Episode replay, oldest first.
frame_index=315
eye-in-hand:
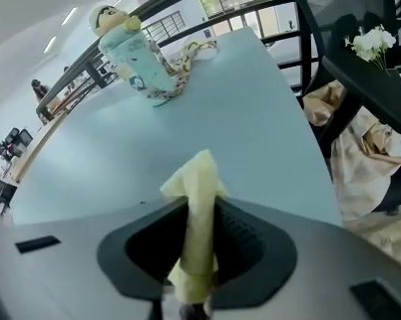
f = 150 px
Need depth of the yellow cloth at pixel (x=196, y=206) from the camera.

102 millimeters

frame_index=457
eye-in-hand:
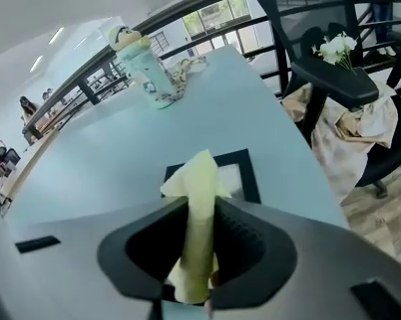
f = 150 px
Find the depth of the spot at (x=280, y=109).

208 millimeters

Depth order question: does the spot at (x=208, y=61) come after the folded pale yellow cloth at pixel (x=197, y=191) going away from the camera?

Yes

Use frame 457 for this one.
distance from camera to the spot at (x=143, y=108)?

418 millimeters

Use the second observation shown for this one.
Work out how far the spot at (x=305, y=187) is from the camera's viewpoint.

137 millimeters

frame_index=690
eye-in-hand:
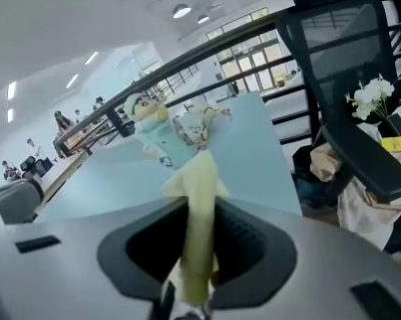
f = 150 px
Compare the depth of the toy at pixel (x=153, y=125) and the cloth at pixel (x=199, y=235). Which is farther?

The toy

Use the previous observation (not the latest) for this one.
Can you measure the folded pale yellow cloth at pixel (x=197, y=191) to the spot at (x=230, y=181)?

72 millimeters

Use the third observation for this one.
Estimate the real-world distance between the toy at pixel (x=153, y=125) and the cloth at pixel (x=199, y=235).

248 millimeters

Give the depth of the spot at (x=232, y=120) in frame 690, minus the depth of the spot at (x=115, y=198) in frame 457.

245 millimeters

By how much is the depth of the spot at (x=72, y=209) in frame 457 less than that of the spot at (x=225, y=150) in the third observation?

131 millimeters

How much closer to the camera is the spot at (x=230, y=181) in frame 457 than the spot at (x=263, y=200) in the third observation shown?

79 millimeters

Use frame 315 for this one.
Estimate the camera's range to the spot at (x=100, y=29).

154 millimeters

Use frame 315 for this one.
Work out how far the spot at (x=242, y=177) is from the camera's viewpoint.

148 millimeters

